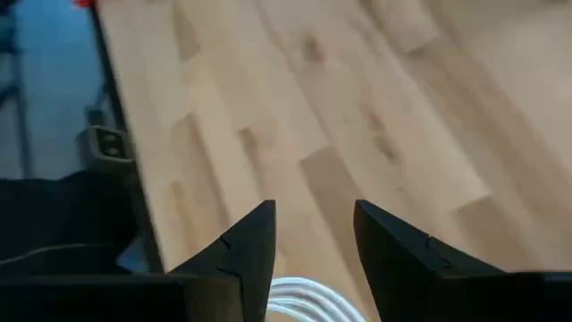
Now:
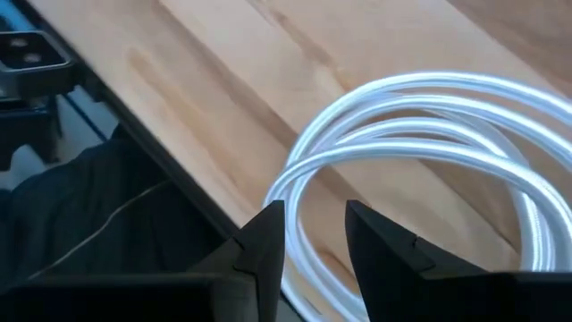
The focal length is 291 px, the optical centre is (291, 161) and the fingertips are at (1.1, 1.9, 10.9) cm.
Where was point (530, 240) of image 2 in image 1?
out of view
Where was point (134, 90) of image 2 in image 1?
[165, 213]
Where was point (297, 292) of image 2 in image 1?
out of view
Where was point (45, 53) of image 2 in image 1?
[119, 149]
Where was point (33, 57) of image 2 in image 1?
[113, 150]
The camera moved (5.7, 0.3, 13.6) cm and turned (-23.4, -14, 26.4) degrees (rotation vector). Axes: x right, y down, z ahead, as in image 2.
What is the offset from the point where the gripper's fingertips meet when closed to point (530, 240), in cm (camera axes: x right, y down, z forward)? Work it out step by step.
Same point in image 1: out of view, so can't triangulate
Depth ~ 11.0 cm
Right of the camera ~ 9.2 cm
Down from the camera ~ 3.0 cm
Offset = (right, down, depth) - fingertips = (9.2, 3.0, 11.0) - (1.1, 1.9, 10.9) = (8.1, 1.1, 0.1) cm
Would closing now pinch that exact spot? no
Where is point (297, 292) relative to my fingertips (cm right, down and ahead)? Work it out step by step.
Same point in image 1: out of view, so can't triangulate
Depth ~ 17.6 cm
Right of the camera = (x - centre x) * depth / focal length = (297 - 291) * 17.6 / 291 = 0.4 cm
Down from the camera = (y - centre y) * depth / focal length = (292 - 161) * 17.6 / 291 = 7.9 cm
Offset = (right, down, depth) - fingertips = (0.4, 7.9, 17.6) - (1.1, 1.9, 10.9) = (-0.7, 6.0, 6.7) cm
Would closing now pinch that exact spot? no
